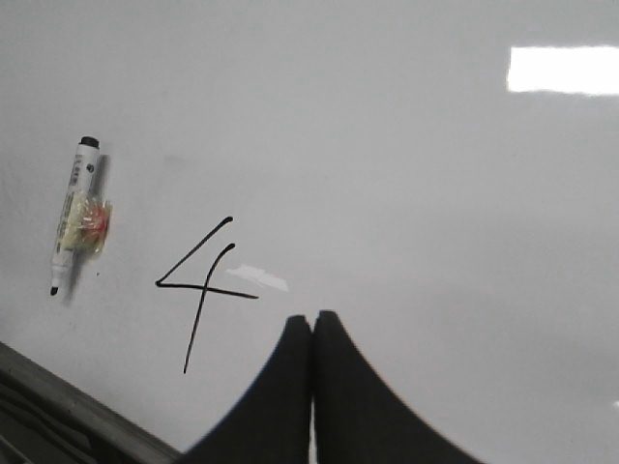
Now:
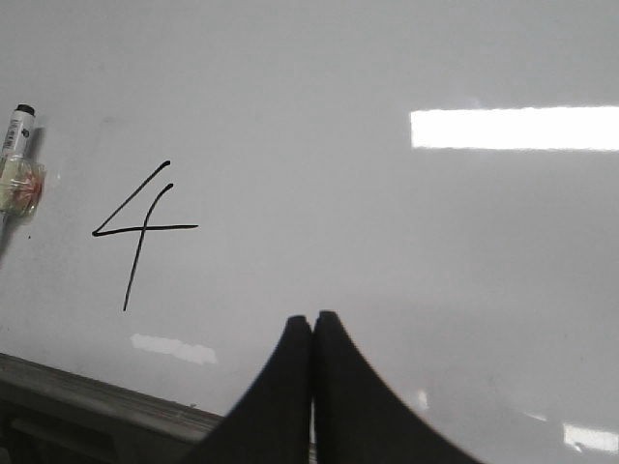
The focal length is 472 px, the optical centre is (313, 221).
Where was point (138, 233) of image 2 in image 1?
[199, 292]
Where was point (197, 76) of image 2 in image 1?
[263, 122]
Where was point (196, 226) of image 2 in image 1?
[257, 298]
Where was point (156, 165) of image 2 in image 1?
[218, 220]
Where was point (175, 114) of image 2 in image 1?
[238, 163]
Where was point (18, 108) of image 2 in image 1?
[82, 142]
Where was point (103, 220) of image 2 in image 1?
[166, 271]
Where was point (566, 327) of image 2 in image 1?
out of view
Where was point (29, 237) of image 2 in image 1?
[98, 274]
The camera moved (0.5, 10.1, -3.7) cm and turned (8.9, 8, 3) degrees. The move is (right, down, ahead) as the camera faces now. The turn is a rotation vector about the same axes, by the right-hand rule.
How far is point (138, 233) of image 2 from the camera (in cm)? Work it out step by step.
In image 1: (199, 292)
Lens distortion: small
Corrected for the turn = (199, 292) rotated by (-8.9, -8, -3) degrees = (127, 383)
Parallax in y = 383 − 233 = 150 px
Pixels from centre = 383 − 221 = 162 px
Depth = (focal length × move down − pixels from centre × move ahead) ÷ parallax = (472 × 10.1 − 162 × (-3.7)) ÷ 150 = (4767.2 − (-599.4)) ÷ 150 = 5366.6 ÷ 150 = 35.8 cm
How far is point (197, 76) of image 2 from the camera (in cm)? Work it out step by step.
In image 1: (263, 122)
Lens distortion: small
Corrected for the turn = (263, 122) rotated by (-8.9, -8, -3) degrees = (193, 200)
Parallax in y = 200 − 76 = 124 px
Pixels from centre = 200 − 221 = -21 px
Depth = (focal length × move down − pixels from centre × move ahead) ÷ parallax = (472 × 10.1 − (-21) × (-3.7)) ÷ 124 = (4767.2 − 77.7) ÷ 124 = 4689.5 ÷ 124 = 37.8 cm
